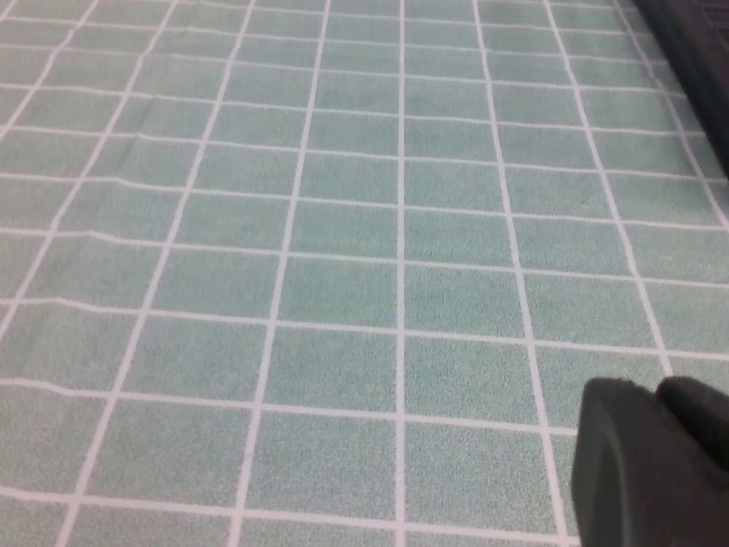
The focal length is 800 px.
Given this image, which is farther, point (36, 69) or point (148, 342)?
point (36, 69)

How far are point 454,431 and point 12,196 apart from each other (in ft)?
0.758

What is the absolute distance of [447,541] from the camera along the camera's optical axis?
23.8 centimetres

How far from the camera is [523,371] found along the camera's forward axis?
29.0 cm

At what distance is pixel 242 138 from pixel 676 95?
9.71 inches

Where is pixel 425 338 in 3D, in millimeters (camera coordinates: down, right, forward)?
(25, 23, 301)

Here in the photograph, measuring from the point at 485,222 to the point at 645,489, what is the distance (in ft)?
0.926

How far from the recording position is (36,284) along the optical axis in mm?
318

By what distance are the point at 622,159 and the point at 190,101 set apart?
22.9 cm

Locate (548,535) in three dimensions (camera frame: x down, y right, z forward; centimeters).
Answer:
(7.8, 5.5, 24.2)

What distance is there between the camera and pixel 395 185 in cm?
37.9

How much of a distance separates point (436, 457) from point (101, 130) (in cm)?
25.7

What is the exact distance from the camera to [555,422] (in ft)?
0.901

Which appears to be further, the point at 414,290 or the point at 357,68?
the point at 357,68

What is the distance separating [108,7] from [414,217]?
0.976ft

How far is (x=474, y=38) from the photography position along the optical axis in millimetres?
508

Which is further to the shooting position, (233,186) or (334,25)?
(334,25)

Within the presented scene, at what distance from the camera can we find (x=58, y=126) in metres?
0.412

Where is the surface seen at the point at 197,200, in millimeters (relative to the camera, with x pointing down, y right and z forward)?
(-34, -77, 365)

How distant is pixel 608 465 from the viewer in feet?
0.293

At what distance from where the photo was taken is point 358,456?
25.9 cm
